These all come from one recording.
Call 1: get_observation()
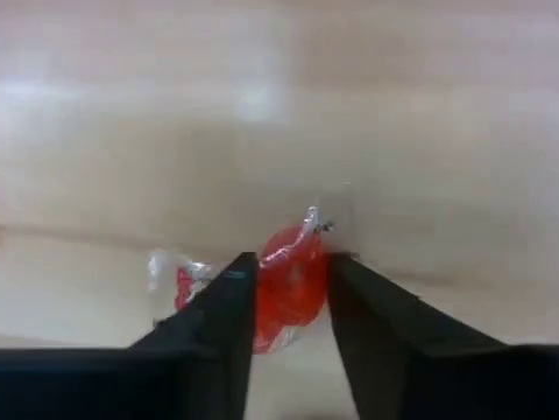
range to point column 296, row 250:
3.8 inches
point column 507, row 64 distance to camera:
2.9 inches
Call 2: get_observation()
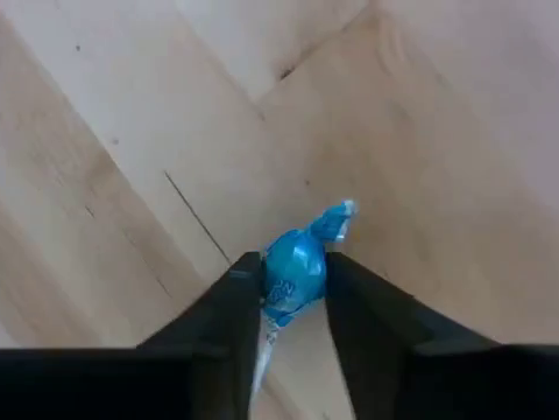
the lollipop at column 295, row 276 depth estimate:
3.8 inches
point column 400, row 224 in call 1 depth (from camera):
3.6 inches
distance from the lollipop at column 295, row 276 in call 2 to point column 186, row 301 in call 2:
1.7 inches
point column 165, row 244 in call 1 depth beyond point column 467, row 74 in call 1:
0.8 inches
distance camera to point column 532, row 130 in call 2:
3.8 inches
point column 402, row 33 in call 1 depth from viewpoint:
3.0 inches
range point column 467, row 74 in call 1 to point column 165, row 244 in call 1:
3.0 inches
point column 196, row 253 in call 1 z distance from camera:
3.8 inches
